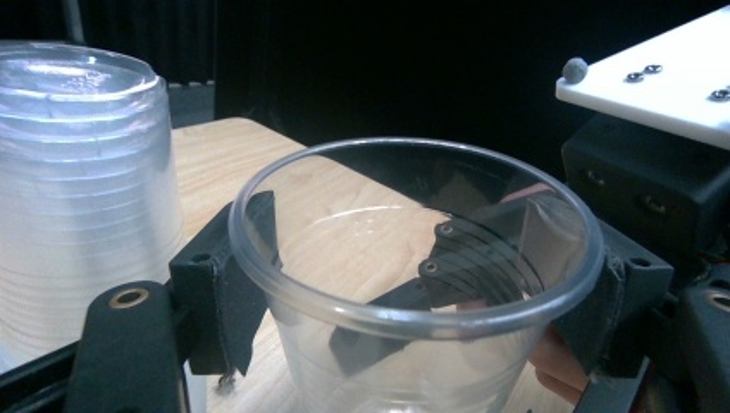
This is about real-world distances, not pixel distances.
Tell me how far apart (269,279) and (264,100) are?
153.3 cm

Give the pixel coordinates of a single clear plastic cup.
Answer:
(405, 362)

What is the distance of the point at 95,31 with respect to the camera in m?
1.78

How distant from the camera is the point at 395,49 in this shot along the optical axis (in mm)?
1018

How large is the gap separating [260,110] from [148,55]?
1035 millimetres

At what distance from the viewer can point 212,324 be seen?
0.07 meters

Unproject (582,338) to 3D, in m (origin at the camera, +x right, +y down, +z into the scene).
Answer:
(0.047, 0.028, 0.081)

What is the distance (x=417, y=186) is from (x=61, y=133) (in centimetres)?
10.4

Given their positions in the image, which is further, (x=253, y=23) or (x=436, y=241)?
(x=253, y=23)

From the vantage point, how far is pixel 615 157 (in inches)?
4.92

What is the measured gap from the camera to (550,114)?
800 millimetres

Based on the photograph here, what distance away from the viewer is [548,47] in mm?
777

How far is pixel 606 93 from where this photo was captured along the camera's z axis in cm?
12.2

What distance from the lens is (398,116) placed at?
41.64 inches

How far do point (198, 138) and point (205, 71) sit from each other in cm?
215.4

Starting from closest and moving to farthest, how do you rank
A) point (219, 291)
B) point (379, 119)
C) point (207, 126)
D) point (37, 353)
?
point (219, 291)
point (37, 353)
point (207, 126)
point (379, 119)

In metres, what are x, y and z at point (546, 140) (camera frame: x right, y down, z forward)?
(0.398, -0.147, 0.817)

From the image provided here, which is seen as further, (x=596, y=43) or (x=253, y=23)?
(x=253, y=23)
